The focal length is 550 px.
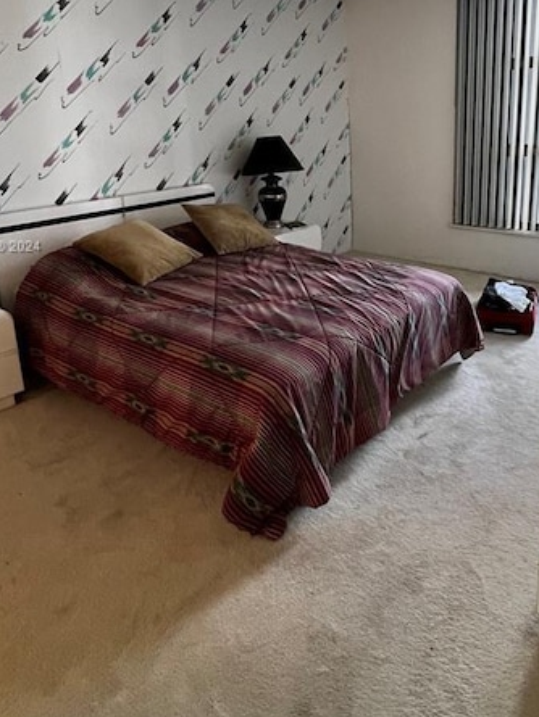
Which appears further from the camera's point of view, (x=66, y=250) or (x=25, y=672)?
(x=66, y=250)

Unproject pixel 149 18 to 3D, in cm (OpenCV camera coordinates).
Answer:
(-76, -216, 327)

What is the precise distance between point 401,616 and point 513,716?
0.35m

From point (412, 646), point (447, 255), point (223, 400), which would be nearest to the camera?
point (412, 646)

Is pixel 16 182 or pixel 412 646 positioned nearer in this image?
pixel 412 646

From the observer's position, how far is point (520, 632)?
5.20 ft

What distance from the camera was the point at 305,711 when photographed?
1489 millimetres

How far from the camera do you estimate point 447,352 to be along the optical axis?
276 cm

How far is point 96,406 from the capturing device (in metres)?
2.90

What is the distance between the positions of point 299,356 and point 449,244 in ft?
9.65

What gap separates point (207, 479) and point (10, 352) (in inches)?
47.7

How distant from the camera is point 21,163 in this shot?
3.09 metres

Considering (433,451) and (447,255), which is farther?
(447,255)

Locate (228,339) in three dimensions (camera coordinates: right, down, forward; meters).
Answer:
(-0.15, -0.10, 2.25)

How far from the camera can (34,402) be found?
2.99 meters

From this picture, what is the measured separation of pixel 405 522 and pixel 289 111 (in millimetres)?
3430

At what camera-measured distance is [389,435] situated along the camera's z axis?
8.00ft

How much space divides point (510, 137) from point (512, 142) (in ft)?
0.13

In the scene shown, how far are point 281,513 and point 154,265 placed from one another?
1530 mm

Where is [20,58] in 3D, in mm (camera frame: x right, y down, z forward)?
(-1321, -1617, 2899)

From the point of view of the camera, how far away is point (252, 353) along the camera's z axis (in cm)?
210

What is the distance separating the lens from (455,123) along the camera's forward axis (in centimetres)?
403

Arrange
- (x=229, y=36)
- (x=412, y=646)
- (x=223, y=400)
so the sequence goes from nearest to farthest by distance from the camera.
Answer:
1. (x=412, y=646)
2. (x=223, y=400)
3. (x=229, y=36)
